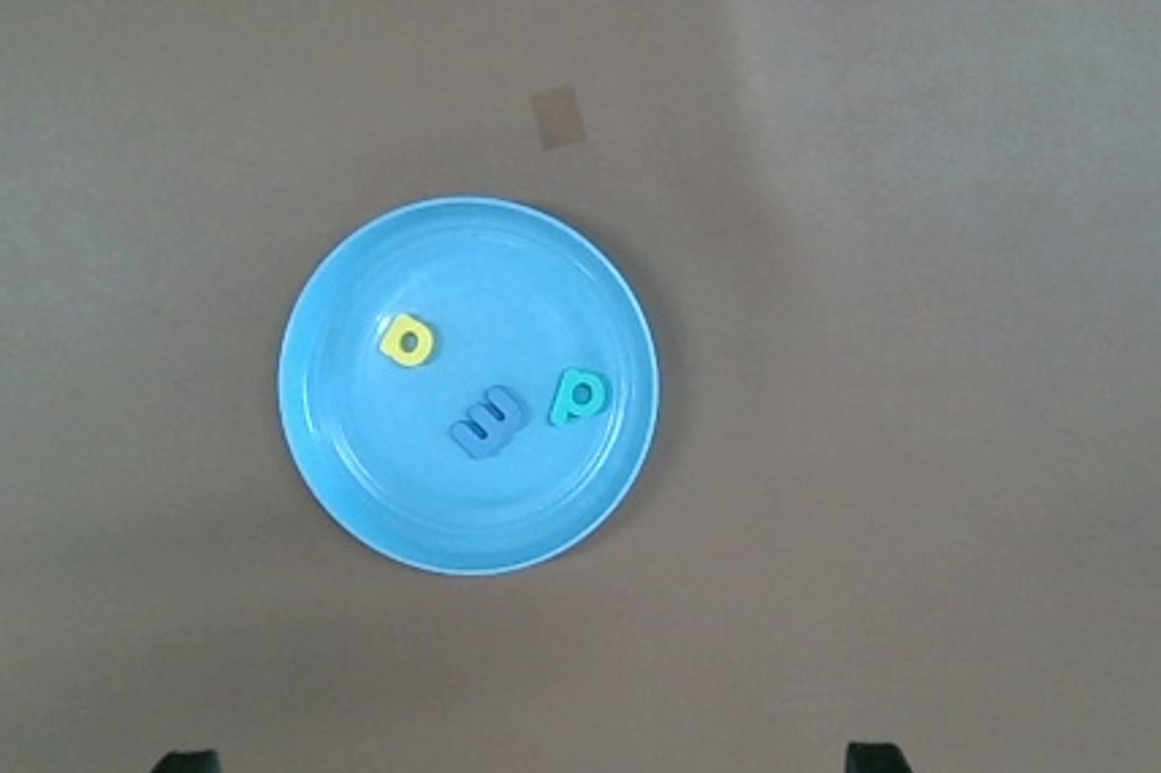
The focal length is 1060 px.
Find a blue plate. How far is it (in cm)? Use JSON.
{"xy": [467, 370], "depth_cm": 56.5}
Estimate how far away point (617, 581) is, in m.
0.578
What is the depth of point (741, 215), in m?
0.559
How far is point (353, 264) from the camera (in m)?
0.550
